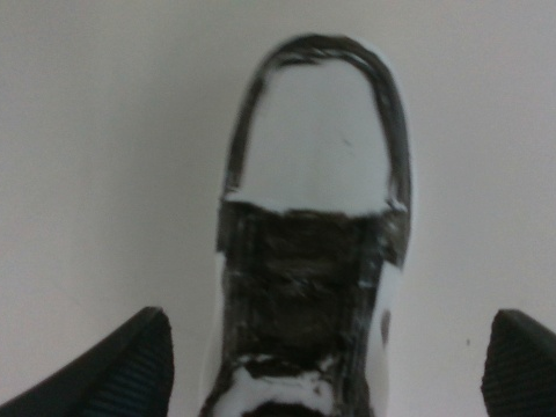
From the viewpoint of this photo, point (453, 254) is 6.4 in away.
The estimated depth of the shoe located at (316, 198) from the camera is 4.8 in.
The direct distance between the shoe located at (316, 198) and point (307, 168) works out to 0.3 in.
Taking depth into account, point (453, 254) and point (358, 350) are 2.6 in apart.
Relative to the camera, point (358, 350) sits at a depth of 4.5 in.
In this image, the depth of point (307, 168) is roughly 4.9 in.
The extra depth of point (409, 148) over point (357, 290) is 1.8 in.
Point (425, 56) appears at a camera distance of 6.4 in.
